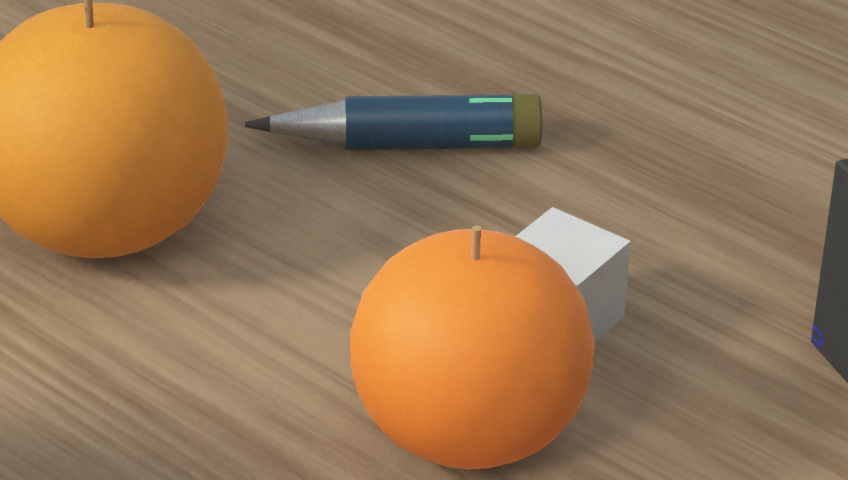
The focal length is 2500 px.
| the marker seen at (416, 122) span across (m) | 0.018 |
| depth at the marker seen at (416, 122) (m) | 0.841 |
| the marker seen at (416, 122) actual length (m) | 0.100 |
